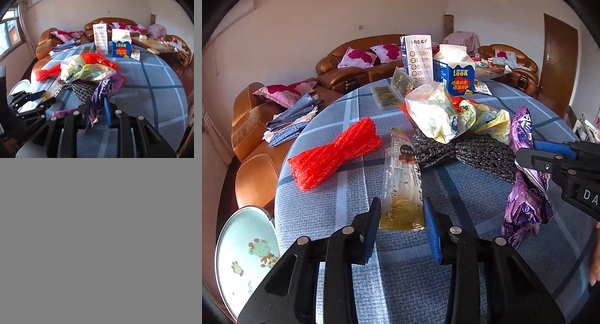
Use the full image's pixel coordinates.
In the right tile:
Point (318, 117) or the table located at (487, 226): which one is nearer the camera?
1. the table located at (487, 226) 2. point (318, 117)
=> 1. the table located at (487, 226)
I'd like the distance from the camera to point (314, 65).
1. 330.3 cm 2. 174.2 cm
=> 2. 174.2 cm
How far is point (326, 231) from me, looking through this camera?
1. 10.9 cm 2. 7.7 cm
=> 1. 10.9 cm
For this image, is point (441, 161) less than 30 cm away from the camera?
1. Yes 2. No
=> 1. Yes
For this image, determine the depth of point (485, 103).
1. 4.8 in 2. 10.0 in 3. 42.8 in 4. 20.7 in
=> 2. 10.0 in
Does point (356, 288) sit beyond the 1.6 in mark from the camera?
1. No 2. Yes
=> 2. Yes
